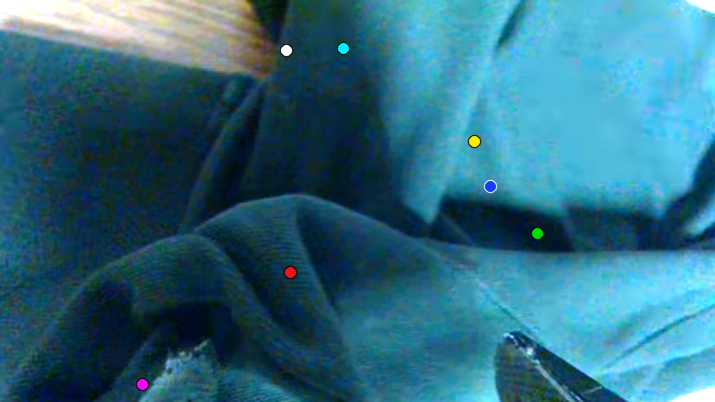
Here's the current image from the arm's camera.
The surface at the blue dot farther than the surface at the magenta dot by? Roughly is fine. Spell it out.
Five inches.
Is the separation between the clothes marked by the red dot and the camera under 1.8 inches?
No.
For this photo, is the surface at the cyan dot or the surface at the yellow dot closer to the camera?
The surface at the cyan dot.
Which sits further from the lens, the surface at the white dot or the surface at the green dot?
The surface at the green dot.
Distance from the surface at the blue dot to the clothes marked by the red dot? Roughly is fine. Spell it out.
Five inches.
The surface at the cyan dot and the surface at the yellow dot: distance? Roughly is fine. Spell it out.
Three inches.
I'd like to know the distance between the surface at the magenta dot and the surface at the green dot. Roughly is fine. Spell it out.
Seven inches.
